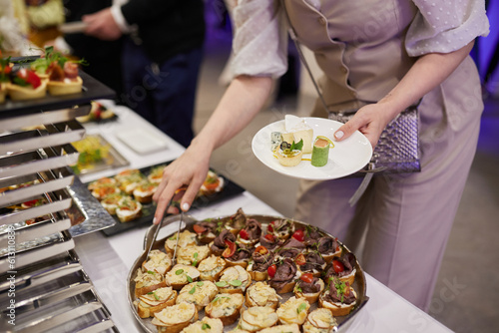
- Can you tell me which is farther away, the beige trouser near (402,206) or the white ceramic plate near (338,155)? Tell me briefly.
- The beige trouser, I'd say.
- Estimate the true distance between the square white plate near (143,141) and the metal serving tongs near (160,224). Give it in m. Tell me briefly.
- About 0.57 meters, straight-line.
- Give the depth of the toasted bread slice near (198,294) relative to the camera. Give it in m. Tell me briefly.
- Estimated at 1.09 meters.
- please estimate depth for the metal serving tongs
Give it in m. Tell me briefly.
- Roughly 1.18 meters from the viewpoint.
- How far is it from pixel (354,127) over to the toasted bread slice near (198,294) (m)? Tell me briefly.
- Roughly 0.37 meters.
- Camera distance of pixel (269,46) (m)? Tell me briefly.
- About 1.30 meters.
